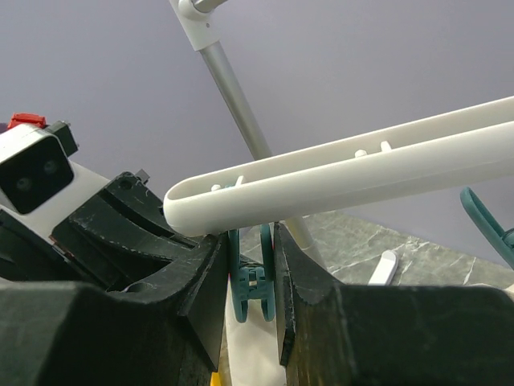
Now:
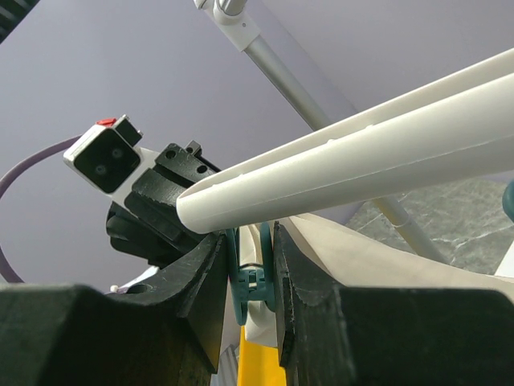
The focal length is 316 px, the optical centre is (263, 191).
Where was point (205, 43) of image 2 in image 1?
[117, 32]
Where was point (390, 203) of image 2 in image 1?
[301, 227]
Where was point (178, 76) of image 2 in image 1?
[78, 58]
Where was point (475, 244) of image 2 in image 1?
[346, 272]
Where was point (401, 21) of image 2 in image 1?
[316, 70]
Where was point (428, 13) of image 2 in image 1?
[340, 70]
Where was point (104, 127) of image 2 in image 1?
moved
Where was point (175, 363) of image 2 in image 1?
on the gripper
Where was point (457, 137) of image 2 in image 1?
[491, 162]
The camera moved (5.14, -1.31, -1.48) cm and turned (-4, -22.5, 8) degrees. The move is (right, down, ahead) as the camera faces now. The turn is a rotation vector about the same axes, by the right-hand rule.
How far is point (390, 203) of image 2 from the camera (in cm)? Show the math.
Same point in image 1: (301, 227)
Lens distortion: small
Corrected for the turn = (301, 227) rotated by (4, 22.5, -8) degrees = (444, 192)
Parallax in x = 444 - 390 = 54 px
Pixels from centre = 444 - 263 = 181 px
Depth = (focal length * move right - pixels from centre * move ahead) / parallax = (316 * 5.14 - 181 * (-1.48)) / 54 = (1624.24 - (-267.88)) / 54 = 1892.12 / 54 = 35.0 cm
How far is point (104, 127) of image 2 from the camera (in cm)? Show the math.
Same point in image 1: it moved, so can't triangulate
Depth by eye ~ 24.7 cm
